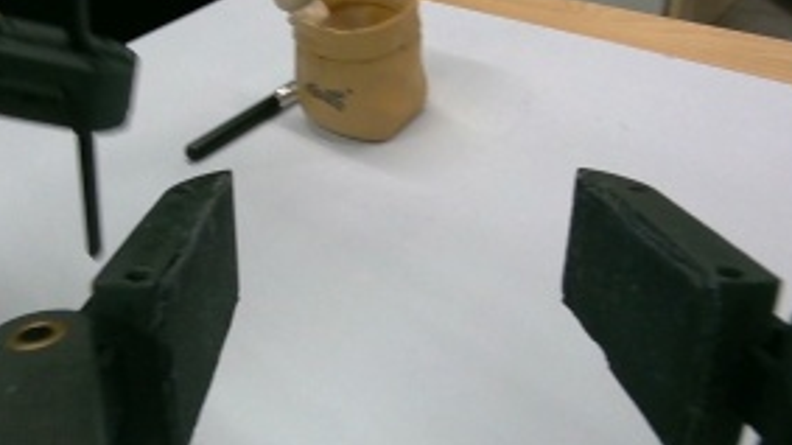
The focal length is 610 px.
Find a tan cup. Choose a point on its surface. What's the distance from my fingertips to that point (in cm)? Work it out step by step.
Where the fingertips would meet: pixel (400, 210), depth ~ 11.2 cm
Tan cup: pixel (359, 51), depth ~ 34.0 cm
Ahead = object depth - fingertip depth = 34.0 - 11.2 = 22.8 cm
Right of the fingertips ~ -0.5 cm
Down from the fingertips ~ -7.5 cm
Total distance = sqrt(ahead**2 + right**2 + down**2) = sqrt(22.8**2 + (-0.5)**2 + (-7.5)**2) = 24.0 cm
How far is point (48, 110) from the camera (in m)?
0.184
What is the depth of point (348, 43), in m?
0.338
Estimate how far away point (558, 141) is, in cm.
35.5
